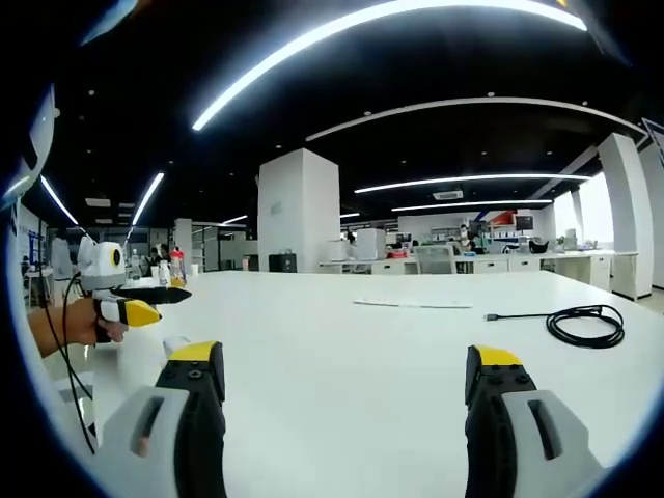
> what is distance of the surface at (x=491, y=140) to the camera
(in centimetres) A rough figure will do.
The camera is 272 centimetres from the surface at (x=491, y=140).
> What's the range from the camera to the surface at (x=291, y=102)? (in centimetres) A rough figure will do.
I'd say 214 centimetres.
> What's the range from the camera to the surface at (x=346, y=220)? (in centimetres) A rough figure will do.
About 536 centimetres from the camera.
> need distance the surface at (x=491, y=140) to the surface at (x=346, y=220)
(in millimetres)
3756 millimetres or so.
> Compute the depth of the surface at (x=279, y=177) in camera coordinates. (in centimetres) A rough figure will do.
The camera is 336 centimetres from the surface at (x=279, y=177).
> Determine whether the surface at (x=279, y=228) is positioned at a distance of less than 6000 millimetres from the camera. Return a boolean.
True
